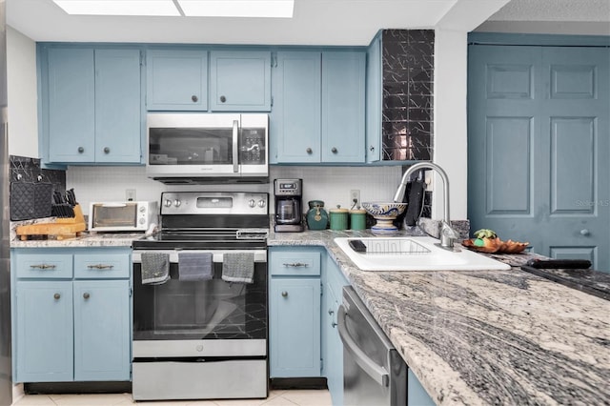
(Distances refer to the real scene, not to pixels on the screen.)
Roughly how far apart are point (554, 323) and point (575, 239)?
2139 millimetres

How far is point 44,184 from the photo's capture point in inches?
108

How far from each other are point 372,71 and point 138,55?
1.57 meters

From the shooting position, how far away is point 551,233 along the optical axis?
8.55ft

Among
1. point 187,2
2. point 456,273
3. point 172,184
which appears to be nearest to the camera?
point 456,273

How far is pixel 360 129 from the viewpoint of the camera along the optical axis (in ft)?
9.07

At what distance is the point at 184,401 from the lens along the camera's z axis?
2.34 metres

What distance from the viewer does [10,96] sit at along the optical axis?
246 centimetres

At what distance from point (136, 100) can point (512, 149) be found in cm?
251

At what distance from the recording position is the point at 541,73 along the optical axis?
2.58 meters

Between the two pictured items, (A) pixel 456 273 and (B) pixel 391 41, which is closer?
(A) pixel 456 273

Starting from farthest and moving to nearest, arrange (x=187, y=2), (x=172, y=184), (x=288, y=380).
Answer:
1. (x=172, y=184)
2. (x=288, y=380)
3. (x=187, y=2)

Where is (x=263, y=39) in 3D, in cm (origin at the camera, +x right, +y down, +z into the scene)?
(-27, -108, 263)

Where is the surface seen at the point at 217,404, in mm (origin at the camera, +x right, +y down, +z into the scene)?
(-503, 1163, 2303)

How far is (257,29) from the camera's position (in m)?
2.46

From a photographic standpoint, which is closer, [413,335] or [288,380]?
[413,335]

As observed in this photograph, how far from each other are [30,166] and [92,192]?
45 cm

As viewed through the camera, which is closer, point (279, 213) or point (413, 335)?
point (413, 335)

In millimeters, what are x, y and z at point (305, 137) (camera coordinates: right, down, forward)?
(3, -451, 2756)

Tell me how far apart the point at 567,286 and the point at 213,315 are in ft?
5.95

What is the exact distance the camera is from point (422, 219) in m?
2.54

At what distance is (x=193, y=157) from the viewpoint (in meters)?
2.64

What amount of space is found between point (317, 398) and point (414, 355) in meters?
1.90
